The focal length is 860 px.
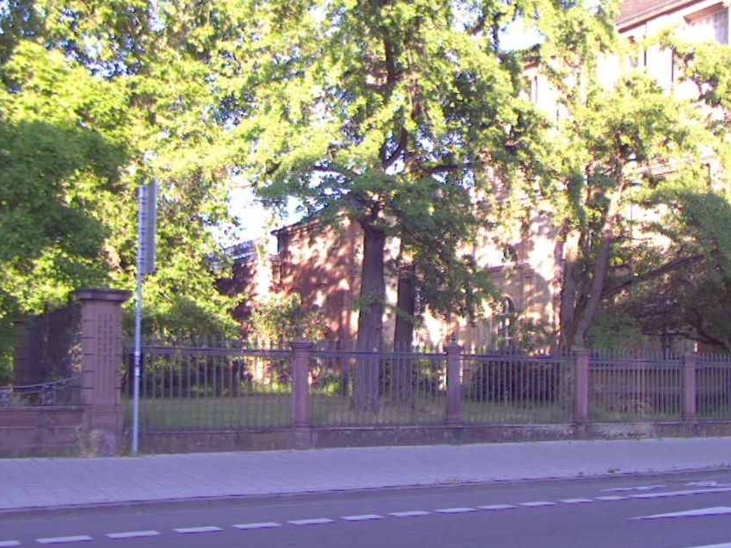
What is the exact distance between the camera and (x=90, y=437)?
1403 cm

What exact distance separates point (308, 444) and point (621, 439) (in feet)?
23.5

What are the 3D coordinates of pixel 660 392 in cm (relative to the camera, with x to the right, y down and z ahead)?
(1109, 436, 3286)

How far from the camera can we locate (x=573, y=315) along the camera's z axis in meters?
25.4

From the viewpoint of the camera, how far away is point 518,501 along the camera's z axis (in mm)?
10686

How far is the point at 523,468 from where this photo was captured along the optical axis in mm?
13966

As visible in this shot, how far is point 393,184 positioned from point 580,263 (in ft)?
33.2

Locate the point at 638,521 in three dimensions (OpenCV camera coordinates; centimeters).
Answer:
(290, 255, 917)

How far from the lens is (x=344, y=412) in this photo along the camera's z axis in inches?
797

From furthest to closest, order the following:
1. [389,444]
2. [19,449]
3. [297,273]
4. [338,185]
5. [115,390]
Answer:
[297,273], [338,185], [389,444], [115,390], [19,449]

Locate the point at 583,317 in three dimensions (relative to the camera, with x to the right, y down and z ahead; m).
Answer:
(6.31, 1.27, 25.42)

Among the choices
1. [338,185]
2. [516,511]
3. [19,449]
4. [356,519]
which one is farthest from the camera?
[338,185]

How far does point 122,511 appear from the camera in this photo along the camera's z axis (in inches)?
365

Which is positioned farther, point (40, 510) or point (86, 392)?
point (86, 392)

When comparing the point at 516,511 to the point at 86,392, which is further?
the point at 86,392

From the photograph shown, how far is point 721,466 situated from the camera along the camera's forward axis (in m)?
16.2

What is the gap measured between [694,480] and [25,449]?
10726 mm

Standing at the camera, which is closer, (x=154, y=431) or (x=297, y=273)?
(x=154, y=431)

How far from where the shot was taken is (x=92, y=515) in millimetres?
9138

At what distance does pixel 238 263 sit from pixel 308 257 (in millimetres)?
6229

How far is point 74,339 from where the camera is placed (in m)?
16.1

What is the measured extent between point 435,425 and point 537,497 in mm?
7076

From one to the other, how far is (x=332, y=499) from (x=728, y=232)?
14.4 metres
